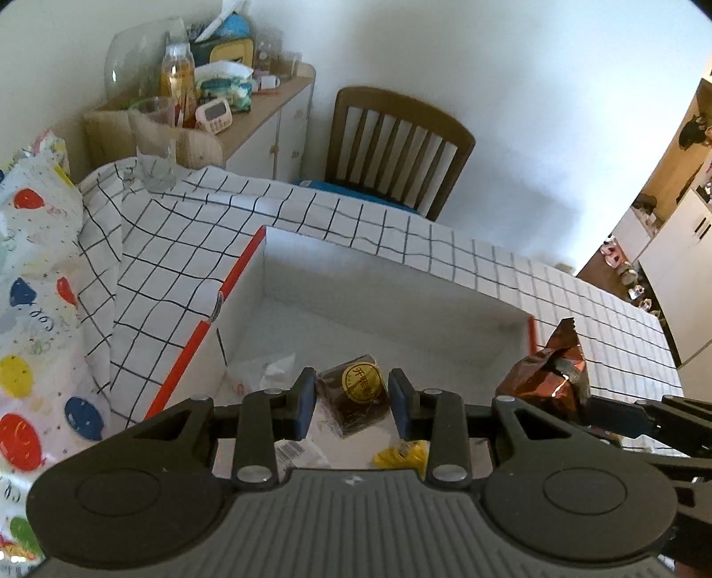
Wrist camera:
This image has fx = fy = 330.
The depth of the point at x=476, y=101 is 84.9 cm.
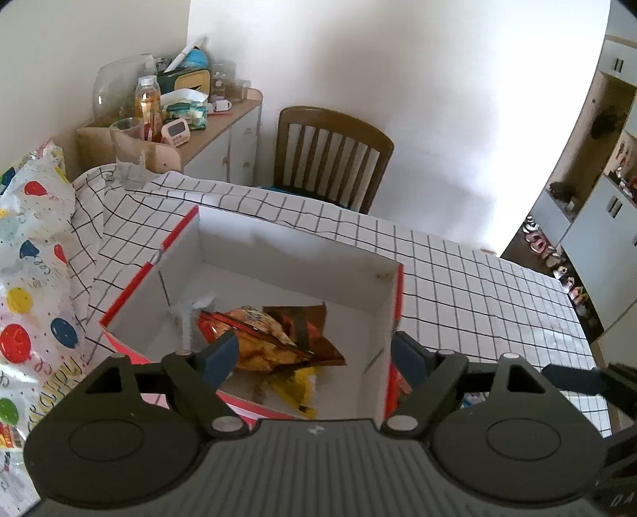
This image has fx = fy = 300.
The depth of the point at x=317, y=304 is 41.5 cm.
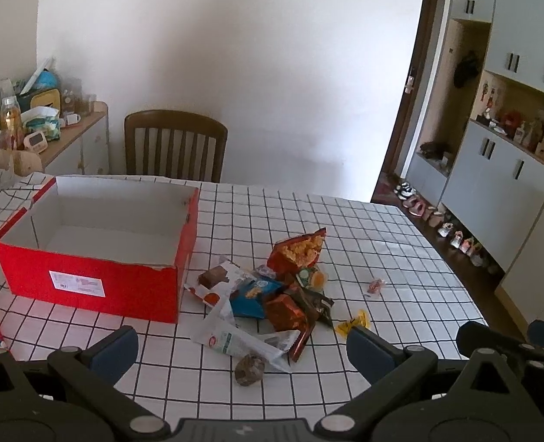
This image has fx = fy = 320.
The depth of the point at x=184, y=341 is 39.1 cm.
